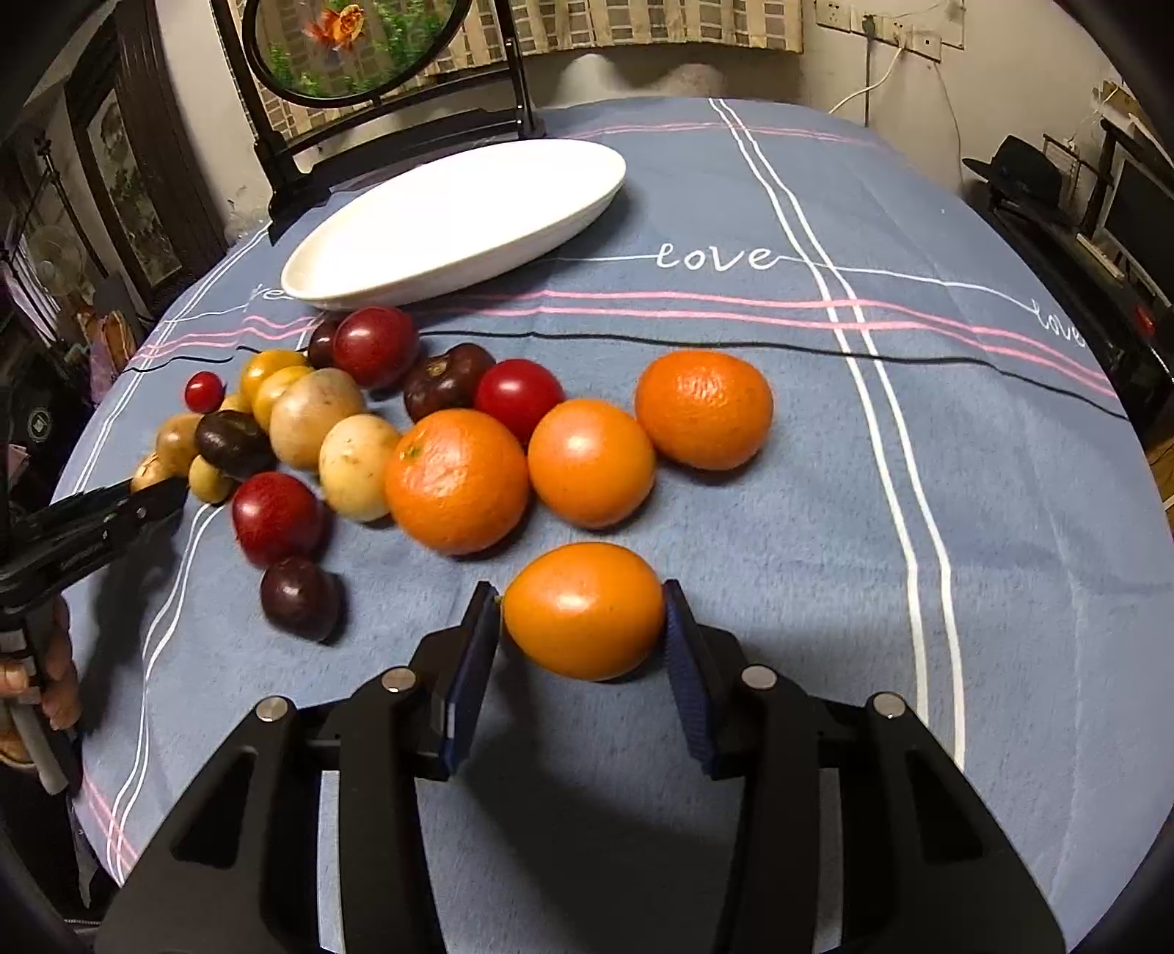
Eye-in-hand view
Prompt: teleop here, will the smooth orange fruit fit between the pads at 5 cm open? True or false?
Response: True.

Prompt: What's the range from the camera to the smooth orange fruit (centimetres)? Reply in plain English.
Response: Estimated at 9.7 cm.

